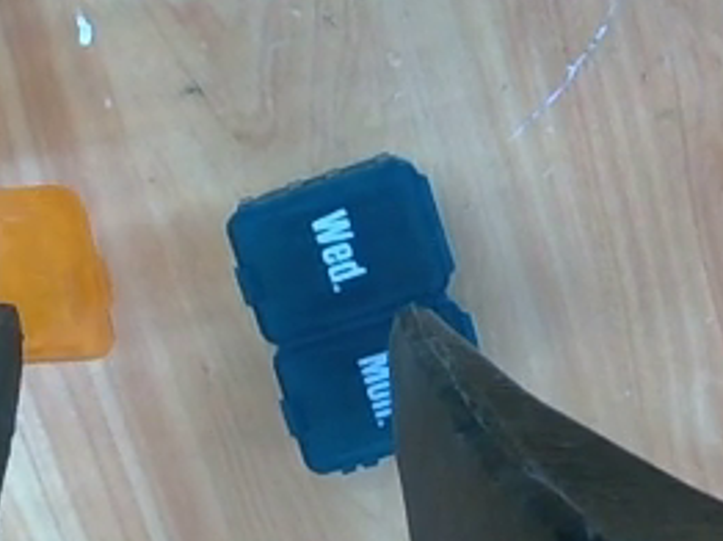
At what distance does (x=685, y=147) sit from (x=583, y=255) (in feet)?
0.102

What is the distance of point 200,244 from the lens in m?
0.228

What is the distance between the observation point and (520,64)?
8.88 inches

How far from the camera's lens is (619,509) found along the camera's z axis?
3.27 inches

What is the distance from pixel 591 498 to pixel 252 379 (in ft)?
0.514

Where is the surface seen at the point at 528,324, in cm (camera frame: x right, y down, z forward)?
(3.6, 1.1, 24.0)

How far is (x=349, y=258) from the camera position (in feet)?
0.682

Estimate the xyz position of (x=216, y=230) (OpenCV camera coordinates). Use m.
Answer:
(-0.031, -0.009, 0.228)

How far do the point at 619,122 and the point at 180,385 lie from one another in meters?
0.109

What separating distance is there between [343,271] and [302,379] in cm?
2.3

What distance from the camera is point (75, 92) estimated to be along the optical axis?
21.8cm

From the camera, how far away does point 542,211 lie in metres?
0.234

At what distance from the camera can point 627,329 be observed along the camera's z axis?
0.794ft

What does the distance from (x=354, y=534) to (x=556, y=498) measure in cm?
16.9

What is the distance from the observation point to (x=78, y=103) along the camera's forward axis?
0.717 feet

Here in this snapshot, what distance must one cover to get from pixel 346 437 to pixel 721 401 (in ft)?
0.289

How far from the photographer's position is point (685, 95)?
23.0 centimetres

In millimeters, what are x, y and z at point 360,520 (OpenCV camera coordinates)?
(-1, 56, 247)

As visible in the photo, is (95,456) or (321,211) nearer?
(321,211)

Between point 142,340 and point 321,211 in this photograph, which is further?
point 142,340

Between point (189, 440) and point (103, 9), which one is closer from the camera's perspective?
point (103, 9)
